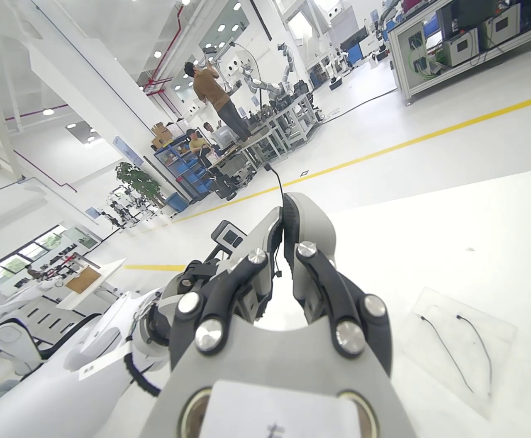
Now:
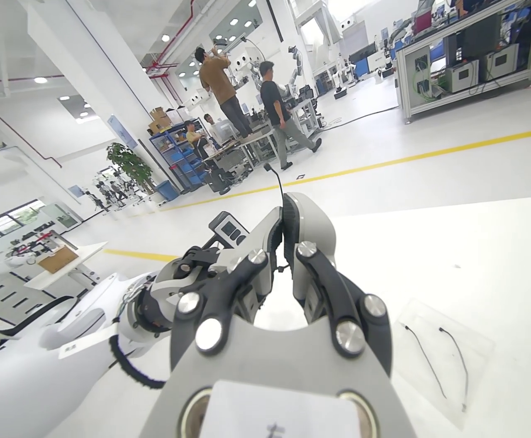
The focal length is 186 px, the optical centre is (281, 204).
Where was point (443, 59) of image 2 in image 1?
[438, 33]
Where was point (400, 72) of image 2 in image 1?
[394, 53]
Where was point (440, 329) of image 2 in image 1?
[458, 317]
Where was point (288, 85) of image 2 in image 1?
[281, 83]
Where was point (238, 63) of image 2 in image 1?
[230, 68]
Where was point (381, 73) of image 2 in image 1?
[375, 56]
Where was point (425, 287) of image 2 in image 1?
[439, 274]
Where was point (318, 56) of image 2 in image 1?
[309, 49]
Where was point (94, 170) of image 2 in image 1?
[106, 190]
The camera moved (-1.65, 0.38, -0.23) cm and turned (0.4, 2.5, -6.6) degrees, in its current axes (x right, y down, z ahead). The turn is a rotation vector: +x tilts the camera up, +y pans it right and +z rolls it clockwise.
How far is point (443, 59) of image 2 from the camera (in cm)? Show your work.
In image 1: (438, 33)
Lens distortion: small
Corrected for the turn = (438, 33) rotated by (-0.4, -2.5, 6.6) degrees = (441, 59)
Shift in x = 441 - 443 = -2 px, too small to triangulate
Depth by eye: about 256.8 cm
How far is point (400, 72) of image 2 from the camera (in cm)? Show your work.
In image 1: (394, 53)
Lens distortion: small
Corrected for the turn = (394, 53) rotated by (-0.4, -2.5, 6.6) degrees = (398, 72)
Shift in x = 398 - 400 = -2 px, too small to triangulate
Depth by eye: about 243.6 cm
